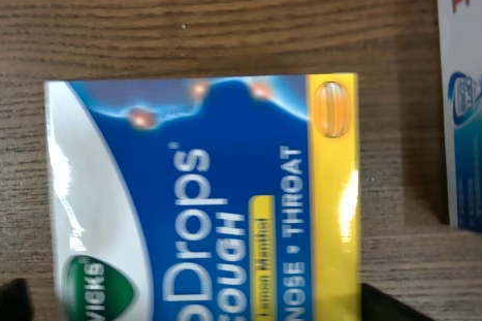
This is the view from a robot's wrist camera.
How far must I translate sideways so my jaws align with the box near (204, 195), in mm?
right by 2

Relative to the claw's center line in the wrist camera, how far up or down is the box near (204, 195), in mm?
up by 34

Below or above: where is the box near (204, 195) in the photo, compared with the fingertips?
above

